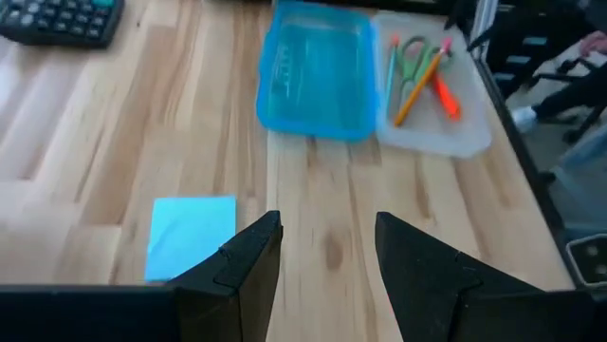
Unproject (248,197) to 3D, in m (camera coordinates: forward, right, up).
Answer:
(0.318, -0.059, -0.024)

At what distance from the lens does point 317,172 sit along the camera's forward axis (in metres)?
0.344

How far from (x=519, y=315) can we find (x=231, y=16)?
0.509 meters

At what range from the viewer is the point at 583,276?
30.5 cm

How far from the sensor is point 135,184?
0.309m

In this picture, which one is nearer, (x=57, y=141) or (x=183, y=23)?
(x=57, y=141)

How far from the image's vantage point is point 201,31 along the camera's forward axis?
435 mm

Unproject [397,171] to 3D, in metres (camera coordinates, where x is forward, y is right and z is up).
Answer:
(0.358, 0.108, 0.003)

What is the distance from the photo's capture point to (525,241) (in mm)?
337

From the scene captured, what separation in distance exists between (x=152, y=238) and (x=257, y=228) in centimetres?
23.1

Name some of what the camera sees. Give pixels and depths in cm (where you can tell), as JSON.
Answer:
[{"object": "light blue square notepad", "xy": [193, 234], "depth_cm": 28.4}, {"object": "blue lid", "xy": [316, 70], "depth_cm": 42.1}, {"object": "orange-red pen", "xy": [446, 97], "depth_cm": 41.5}, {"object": "black calculator", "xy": [62, 19], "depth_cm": 38.1}, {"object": "orange pencil", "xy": [416, 87], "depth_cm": 41.2}, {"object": "thin greenish pencil", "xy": [390, 72]}]

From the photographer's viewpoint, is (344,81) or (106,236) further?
(344,81)

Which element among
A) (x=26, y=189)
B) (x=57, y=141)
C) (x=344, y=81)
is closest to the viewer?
(x=26, y=189)

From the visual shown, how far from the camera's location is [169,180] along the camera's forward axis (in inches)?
12.41

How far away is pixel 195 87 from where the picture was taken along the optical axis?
1.255ft

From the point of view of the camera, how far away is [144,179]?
1.026ft

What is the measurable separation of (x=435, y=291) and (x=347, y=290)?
0.766 ft

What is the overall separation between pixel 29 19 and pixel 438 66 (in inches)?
20.86
